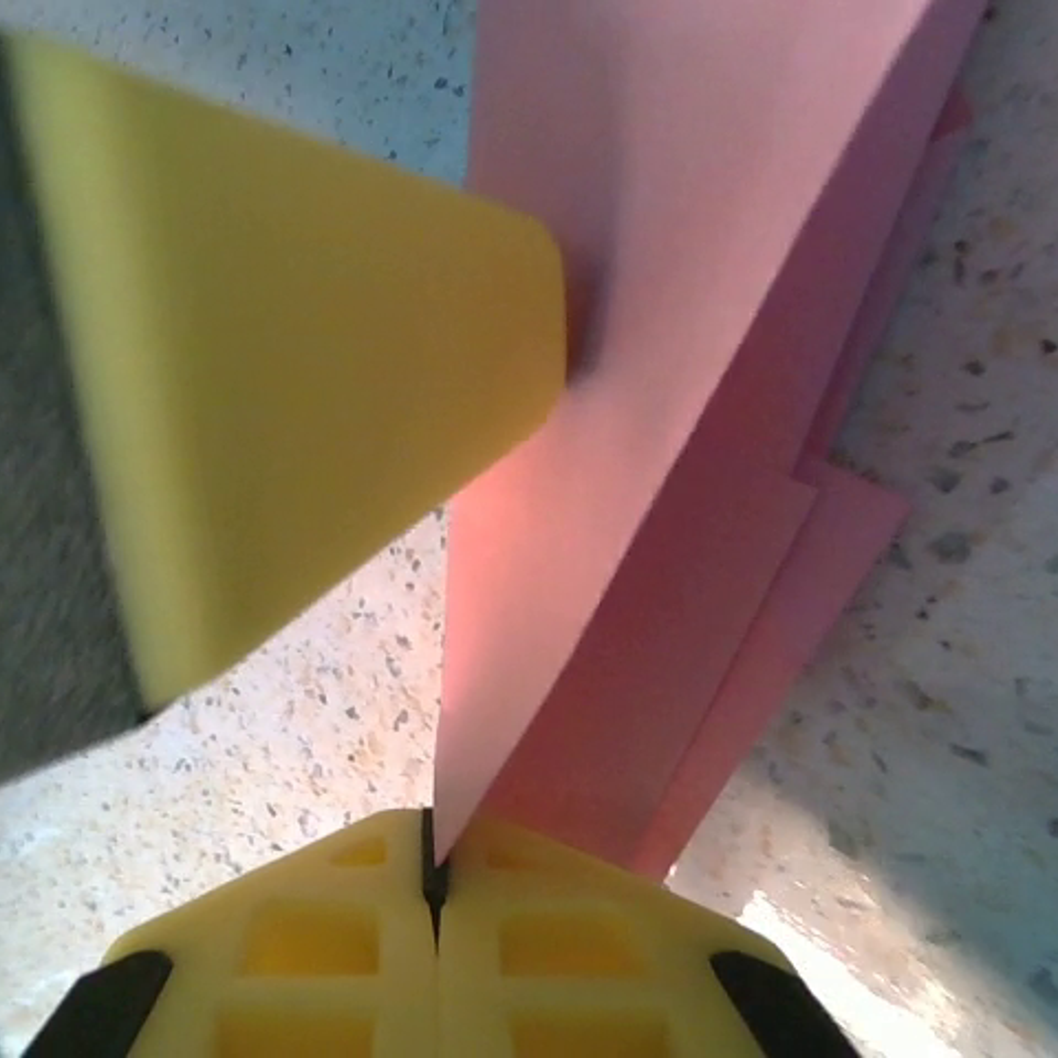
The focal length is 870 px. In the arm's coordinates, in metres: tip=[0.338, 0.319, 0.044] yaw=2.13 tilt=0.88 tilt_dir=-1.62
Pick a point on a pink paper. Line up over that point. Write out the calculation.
Pink paper: at (856, 516)
Where the gripper would land: (539, 820)
Gap right in the image: about 0.032 m
Gap up in the image: about 0.036 m
Image right, in the arm's axes = (cos(yaw), sin(yaw)) = (cos(2.13), sin(2.13)) = (-0.531, 0.848)
Image up, in the arm's axes = (-sin(yaw), cos(yaw)) = (-0.848, -0.531)
Move = gap right * image right + gap up * image up = 0.032 * (-0.531, 0.848) + 0.036 * (-0.848, -0.531) = (-0.048, 0.008) m
New position = tip + move = (0.338, 0.319) + (-0.048, 0.008) = (0.290, 0.327) m
Length of the move = sqrt((-0.048)^2 + 0.008^2) = 0.049 m
Lined up already (within 0.02 m)? 0.049 >= 0.02, so no
